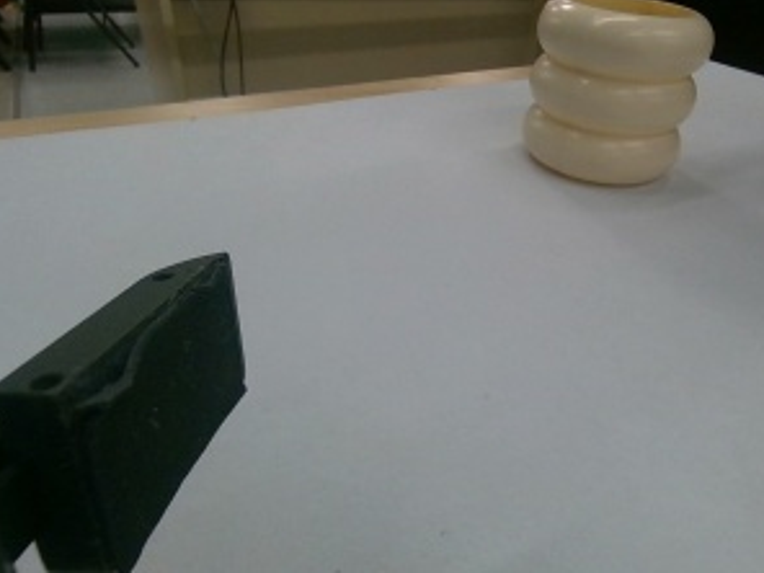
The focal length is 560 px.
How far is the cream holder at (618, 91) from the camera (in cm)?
33.3
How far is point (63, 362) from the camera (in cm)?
5.9
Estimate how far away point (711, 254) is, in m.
0.30
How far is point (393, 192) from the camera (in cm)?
32.6
